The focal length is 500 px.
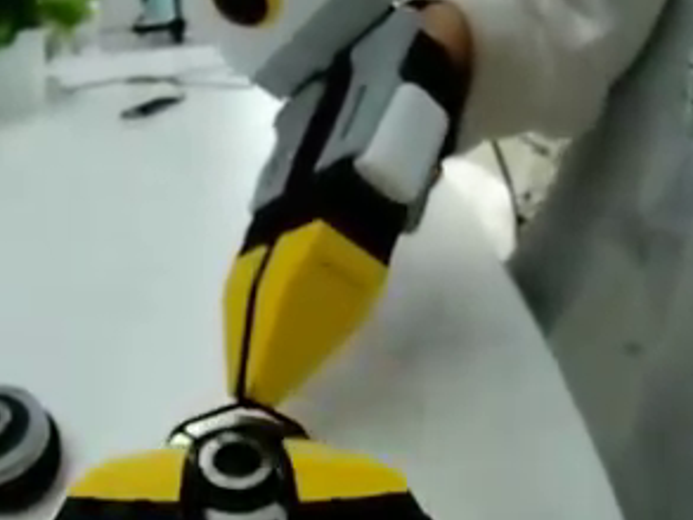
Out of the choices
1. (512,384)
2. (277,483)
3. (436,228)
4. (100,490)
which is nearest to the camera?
(100,490)

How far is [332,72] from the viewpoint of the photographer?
18.2 centimetres

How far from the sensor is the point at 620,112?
237 mm

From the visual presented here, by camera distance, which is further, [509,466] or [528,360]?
[528,360]

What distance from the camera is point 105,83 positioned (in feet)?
2.725

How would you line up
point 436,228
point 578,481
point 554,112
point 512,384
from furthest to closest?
point 436,228 > point 554,112 > point 512,384 > point 578,481

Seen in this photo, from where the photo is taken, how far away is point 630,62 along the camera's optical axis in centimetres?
22.5

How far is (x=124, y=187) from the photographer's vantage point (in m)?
0.342

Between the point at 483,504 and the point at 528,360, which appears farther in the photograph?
the point at 528,360

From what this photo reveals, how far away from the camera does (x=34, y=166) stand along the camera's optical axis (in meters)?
0.382

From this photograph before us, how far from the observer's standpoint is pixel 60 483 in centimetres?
12.3

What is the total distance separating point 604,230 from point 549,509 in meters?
0.158

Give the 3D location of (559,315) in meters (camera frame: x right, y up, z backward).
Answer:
(0.119, -0.032, -0.260)

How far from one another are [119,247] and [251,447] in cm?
17.6

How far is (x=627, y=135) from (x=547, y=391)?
14.2 centimetres

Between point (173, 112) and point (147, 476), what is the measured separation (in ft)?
1.877

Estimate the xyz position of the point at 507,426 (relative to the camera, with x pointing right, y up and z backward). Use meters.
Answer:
(0.059, -0.058, -0.166)

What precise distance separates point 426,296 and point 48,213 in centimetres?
24.8

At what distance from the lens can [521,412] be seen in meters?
0.172

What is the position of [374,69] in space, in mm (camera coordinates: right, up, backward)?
(11, 63, -160)

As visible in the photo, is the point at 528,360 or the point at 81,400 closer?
the point at 81,400

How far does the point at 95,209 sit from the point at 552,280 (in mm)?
290

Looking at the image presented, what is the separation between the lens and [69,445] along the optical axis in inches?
5.39
